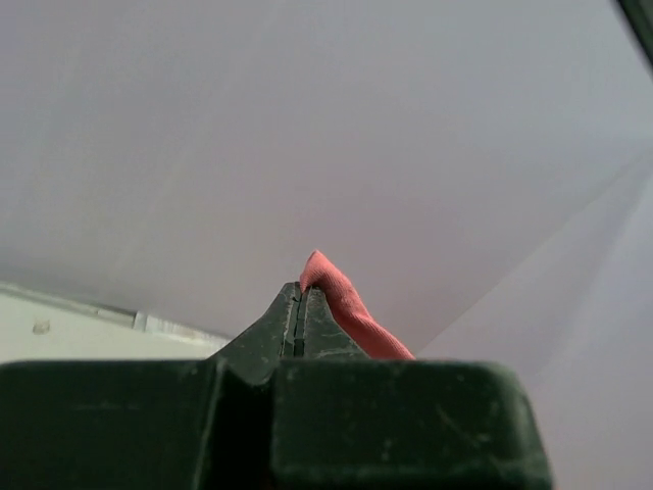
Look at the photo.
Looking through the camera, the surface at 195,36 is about 554 mm away.
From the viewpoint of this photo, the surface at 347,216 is 811 mm away.
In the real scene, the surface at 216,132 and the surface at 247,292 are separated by 364 mm, point to point.
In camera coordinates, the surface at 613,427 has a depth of 751 mm.
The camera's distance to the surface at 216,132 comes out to 645 mm.
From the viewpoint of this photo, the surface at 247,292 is 874 mm away.
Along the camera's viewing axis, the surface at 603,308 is 837 mm out.
